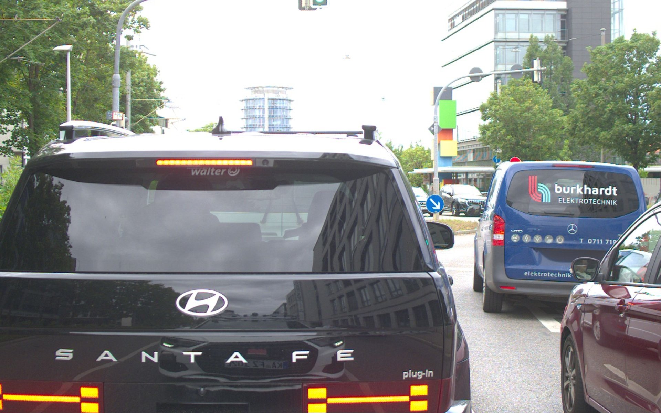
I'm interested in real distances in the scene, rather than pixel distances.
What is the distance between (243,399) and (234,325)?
9.3 inches

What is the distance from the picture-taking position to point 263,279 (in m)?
3.73

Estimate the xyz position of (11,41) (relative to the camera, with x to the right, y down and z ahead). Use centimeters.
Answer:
(-1113, -560, 4143)

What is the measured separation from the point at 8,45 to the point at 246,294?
4100 cm

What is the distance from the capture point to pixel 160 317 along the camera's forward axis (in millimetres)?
3788

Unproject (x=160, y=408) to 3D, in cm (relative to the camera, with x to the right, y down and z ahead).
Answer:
(-53, 65, 373)

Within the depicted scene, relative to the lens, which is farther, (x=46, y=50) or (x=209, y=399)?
(x=46, y=50)

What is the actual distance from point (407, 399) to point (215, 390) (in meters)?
0.62

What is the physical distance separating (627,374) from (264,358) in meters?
3.08

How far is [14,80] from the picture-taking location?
143ft

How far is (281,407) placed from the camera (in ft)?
12.7

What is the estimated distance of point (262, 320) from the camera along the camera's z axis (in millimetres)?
3749

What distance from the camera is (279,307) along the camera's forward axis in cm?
371

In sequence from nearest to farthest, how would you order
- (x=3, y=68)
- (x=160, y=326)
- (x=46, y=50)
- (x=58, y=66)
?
(x=160, y=326) → (x=3, y=68) → (x=46, y=50) → (x=58, y=66)

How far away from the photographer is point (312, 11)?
89.0 feet

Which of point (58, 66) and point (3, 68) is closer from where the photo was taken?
point (3, 68)

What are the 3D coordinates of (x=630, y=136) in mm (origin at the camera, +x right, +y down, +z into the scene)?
(16630, -3608, 64848)

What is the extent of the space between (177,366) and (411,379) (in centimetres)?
74

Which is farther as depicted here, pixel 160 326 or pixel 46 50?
pixel 46 50

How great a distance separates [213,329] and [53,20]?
39509mm

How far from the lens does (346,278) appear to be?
380 cm

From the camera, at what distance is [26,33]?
40.9 meters

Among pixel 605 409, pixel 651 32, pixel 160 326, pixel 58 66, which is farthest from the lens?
pixel 651 32
